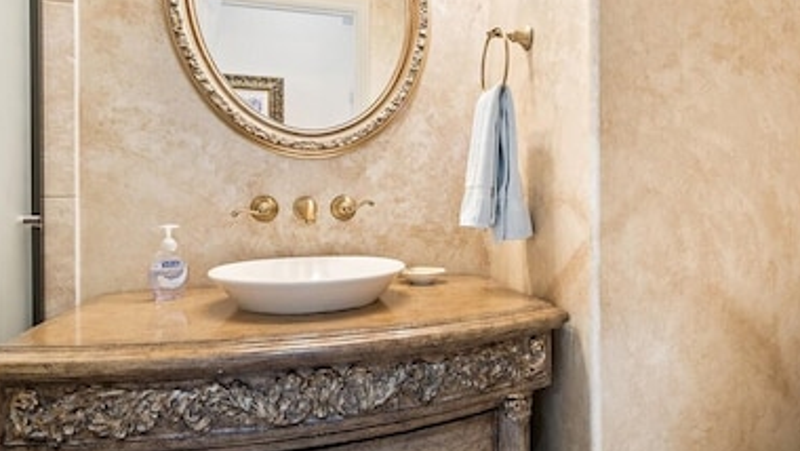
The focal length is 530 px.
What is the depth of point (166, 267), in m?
1.272
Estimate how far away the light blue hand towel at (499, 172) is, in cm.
134.0
